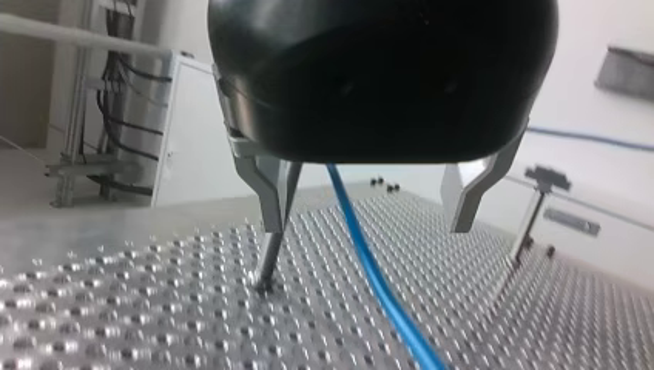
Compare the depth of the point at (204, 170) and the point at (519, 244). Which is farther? The point at (204, 170).
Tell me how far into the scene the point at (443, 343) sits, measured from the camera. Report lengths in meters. Around 0.313 meters.
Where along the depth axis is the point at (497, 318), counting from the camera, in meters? Around 0.378 meters.
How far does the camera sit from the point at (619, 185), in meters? Around 1.222 meters.
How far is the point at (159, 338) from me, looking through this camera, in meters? Around 0.234 meters.
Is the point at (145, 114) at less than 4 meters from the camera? Yes.
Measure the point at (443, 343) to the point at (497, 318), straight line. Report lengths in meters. Around 0.087 meters.
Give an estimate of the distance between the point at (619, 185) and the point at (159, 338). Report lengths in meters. Around 1.295 meters.
